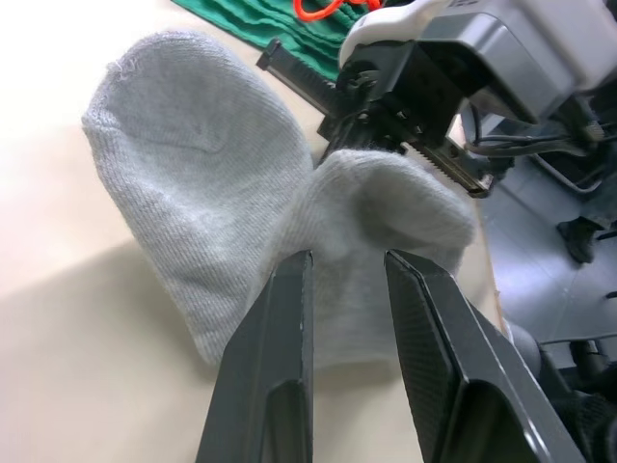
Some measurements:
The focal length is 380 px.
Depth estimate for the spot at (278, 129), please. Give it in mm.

I'd estimate 136 millimetres.

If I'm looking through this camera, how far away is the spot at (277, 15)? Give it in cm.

The spot at (277, 15) sits about 30.2 centimetres away.

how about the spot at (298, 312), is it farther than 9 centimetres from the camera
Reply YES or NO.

NO

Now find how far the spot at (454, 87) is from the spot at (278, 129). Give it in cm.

Roughly 7.4 centimetres.

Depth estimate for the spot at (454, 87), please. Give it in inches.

About 5.9 inches.

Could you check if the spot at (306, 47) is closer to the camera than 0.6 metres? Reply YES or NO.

YES

